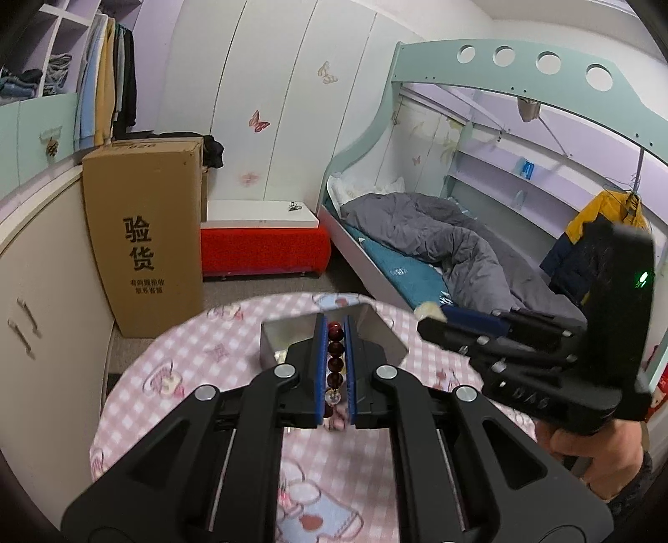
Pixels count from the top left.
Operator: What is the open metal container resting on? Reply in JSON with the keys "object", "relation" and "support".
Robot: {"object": "open metal container", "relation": "on", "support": "table with a pink checked cloth"}
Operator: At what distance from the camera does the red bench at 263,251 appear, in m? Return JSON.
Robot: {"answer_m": 1.35}
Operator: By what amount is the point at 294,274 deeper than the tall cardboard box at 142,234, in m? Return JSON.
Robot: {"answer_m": 0.91}
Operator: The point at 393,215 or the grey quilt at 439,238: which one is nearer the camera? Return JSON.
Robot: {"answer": "grey quilt at 439,238"}
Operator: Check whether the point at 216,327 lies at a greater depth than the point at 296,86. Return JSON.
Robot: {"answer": false}
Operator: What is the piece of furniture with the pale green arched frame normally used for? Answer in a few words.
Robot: sleeping
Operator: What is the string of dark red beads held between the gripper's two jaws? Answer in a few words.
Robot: a beaded bracelet
